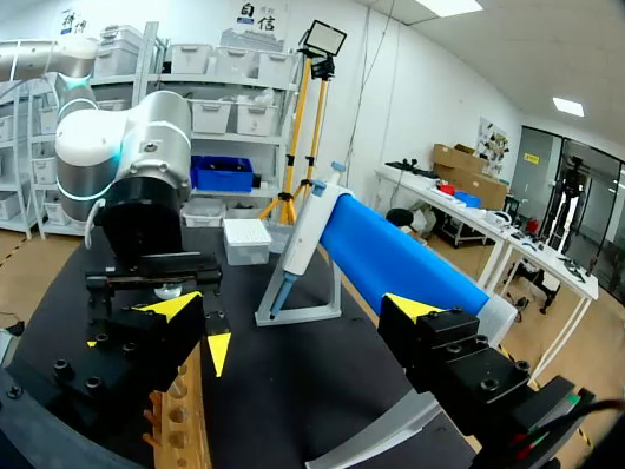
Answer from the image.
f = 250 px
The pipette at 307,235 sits 29.2 cm from the camera.
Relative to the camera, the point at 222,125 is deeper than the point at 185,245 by 89.6 cm.
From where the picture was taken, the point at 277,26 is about 171.0 cm away.
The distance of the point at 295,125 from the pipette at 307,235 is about 153.1 cm.
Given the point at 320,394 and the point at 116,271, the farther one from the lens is the point at 320,394.
